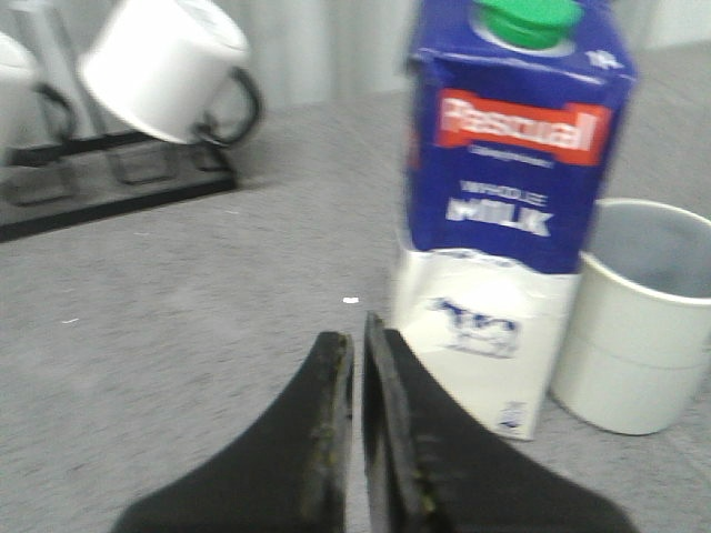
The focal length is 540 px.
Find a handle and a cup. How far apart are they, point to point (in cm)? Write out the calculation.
Handle: pixel (203, 130), depth ≈ 43.3 cm
Cup: pixel (636, 352), depth ≈ 25.3 cm
Gap across the image ≈ 28.6 cm
Depth gap = 43.3 − 25.3 = 18.0 cm
Total distance = √(gap across the image² + depth gap²) = √(28.6² + 18.0²) = 33.8 cm
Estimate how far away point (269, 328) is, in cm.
34.7
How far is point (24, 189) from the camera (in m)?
0.471
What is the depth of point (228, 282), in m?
0.382
